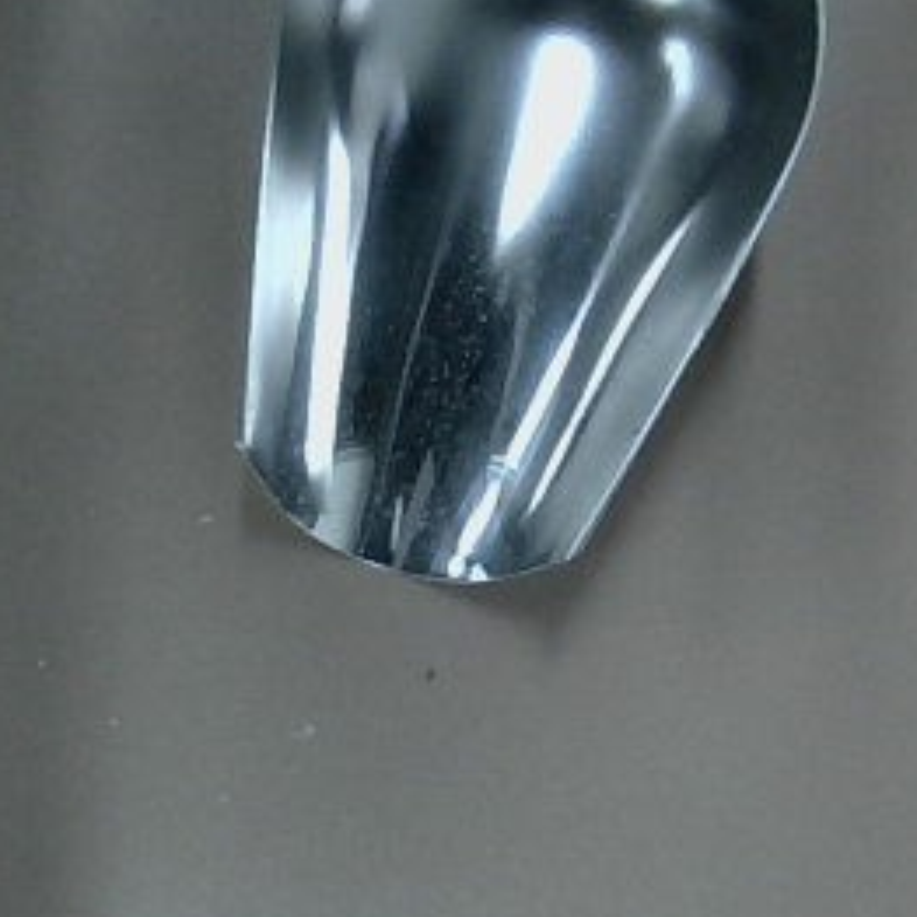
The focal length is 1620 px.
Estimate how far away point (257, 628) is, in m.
0.327
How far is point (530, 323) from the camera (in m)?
0.303
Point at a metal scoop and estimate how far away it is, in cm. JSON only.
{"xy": [554, 22], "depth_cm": 29.0}
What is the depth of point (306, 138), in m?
0.301
